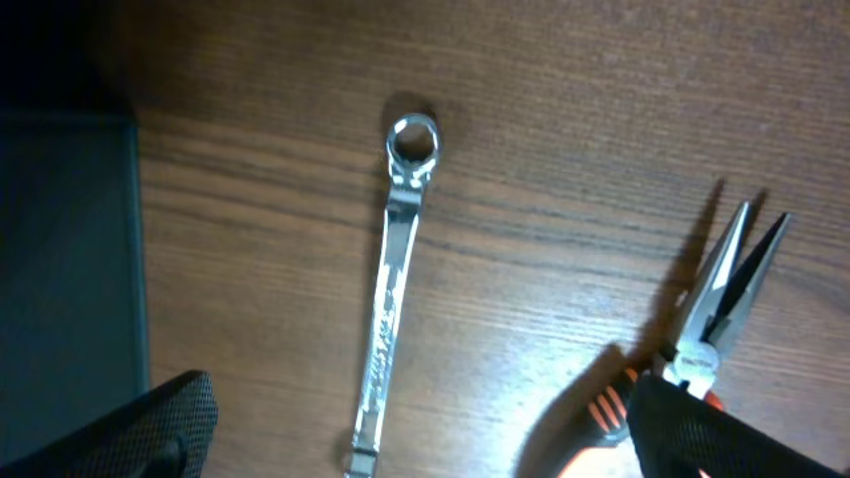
What's the straight-line gap from fingertip to the pliers, in cm?
about 12.1 centimeters

What lateral correction lines the TCP up with the wrench, in cm?
0.3 centimeters to the left

What's the approach-axis offset to the wrench from the fingertips, in cm?
about 7.2 centimeters

Gripper vs the wrench in the camera picture: move up or move down to point straight at it?
up

